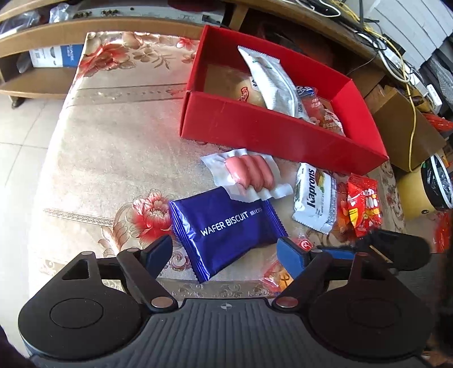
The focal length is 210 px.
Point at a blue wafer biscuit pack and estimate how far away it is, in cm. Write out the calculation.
Pixel: (226, 232)
Edge pixels: (206, 191), (242, 256)
Apparent span = sqrt((242 - 206)^2 + (256 - 191)^2) = 74 px
Actual span: about 6.7 cm
Depth = focal length * actual span / apparent span = 210 * 6.7 / 74 = 19.0 cm
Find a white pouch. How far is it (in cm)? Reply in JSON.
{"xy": [269, 79], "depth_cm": 21.4}
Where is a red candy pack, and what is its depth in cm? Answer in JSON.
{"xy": [363, 204], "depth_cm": 24.0}
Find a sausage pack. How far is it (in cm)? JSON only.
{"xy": [249, 173], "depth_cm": 21.2}
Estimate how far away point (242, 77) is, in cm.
30.5
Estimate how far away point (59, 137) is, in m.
0.181
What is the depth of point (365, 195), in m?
0.271
